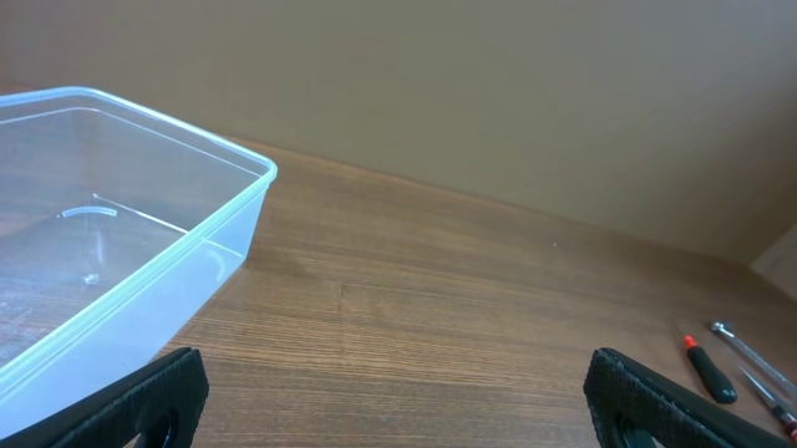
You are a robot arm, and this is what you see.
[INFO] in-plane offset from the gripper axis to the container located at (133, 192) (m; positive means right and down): -0.24, 0.06
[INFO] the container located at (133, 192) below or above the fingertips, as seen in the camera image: above
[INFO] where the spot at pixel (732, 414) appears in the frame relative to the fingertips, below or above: below
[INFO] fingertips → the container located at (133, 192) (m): 0.37
